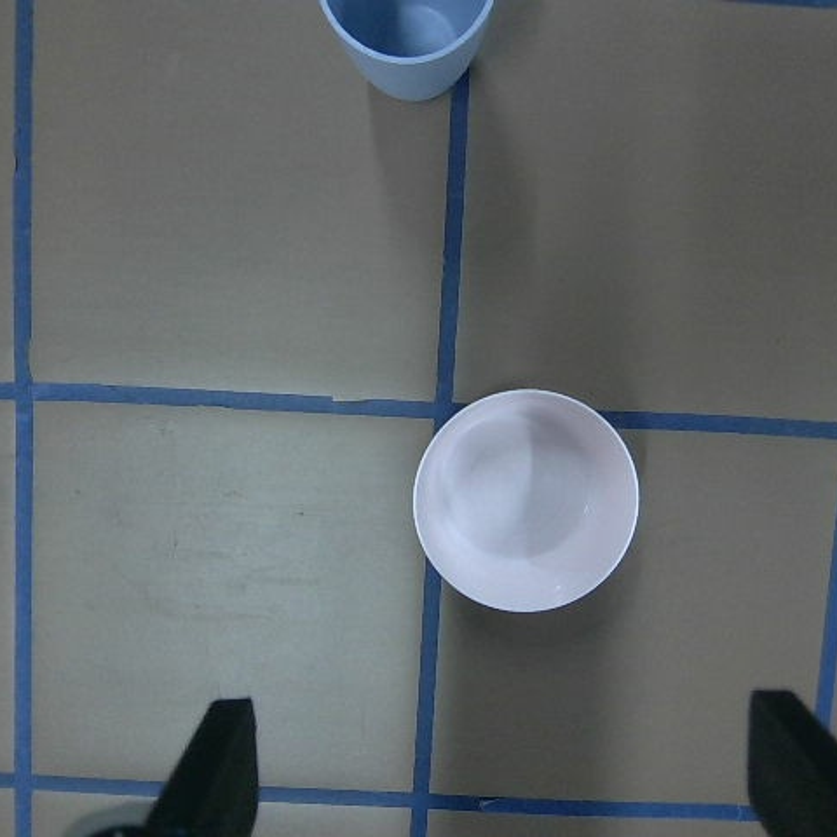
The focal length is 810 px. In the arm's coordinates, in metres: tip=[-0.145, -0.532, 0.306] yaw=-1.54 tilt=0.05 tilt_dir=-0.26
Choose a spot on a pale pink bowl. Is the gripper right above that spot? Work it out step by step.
Pale pink bowl: at (523, 499)
Going straight down, the gripper lands at: (451, 489)
Offset right in the image ≈ 0.042 m
Offset up in the image ≈ -0.006 m
Image right, in the arm's axes = (cos(yaw), sin(yaw)) = (cos(-1.54), sin(-1.54)) = (0.031, -1.000)
Image up, in the arm's axes = (-sin(yaw), cos(yaw)) = (1.000, 0.031)
Move = offset right * image right + offset up * image up = 0.042 * (0.031, -1.000) + (-0.006) * (1.000, 0.031) = (-0.005, -0.042) m
Target = tip + move = (-0.145, -0.532) + (-0.005, -0.042) = (-0.150, -0.574) m
Length of the move = sqrt((-0.005)^2 + (-0.042)^2) = 0.042 m
Lined up (within 0.02 m)? 0.042 >= 0.02, so no
